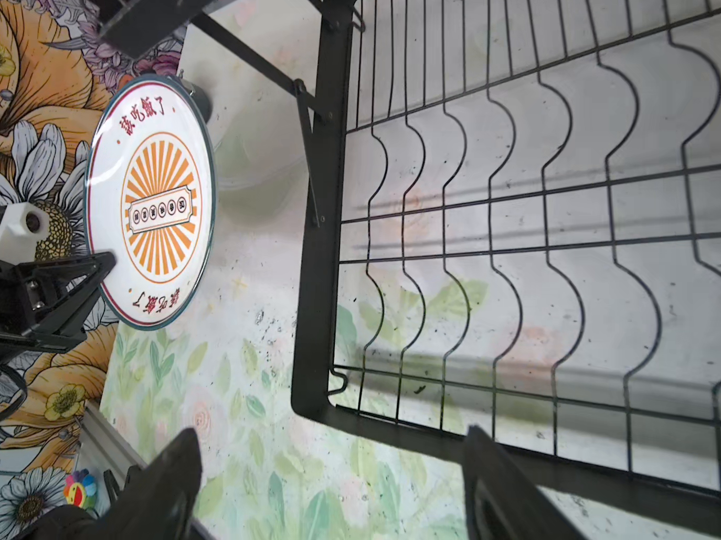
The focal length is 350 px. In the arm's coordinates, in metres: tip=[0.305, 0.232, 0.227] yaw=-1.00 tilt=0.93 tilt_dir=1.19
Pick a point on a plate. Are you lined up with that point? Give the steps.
Plate: at (149, 182)
Where the gripper would land if lowered vertically: (502, 379)
Error right in the picture: about -0.239 m
Error up in the picture: about 0.153 m
Picture right, in the arm's axes = (cos(yaw), sin(yaw)) = (cos(-1.00), sin(-1.00)) = (0.540, -0.841)
Picture up, in the arm's axes = (-sin(yaw), cos(yaw)) = (0.841, 0.540)
Move = error right * picture right + error up * picture up = -0.239 * (0.540, -0.841) + 0.153 * (0.841, 0.540) = (0.000, 0.284) m
Target = tip + move = (0.305, 0.232) + (0.000, 0.284) = (0.305, 0.516) m
Distance to move = sqrt(0.000^2 + 0.284^2) = 0.284 m
Lined up (within 0.02 m)? 0.284 >= 0.02, so no
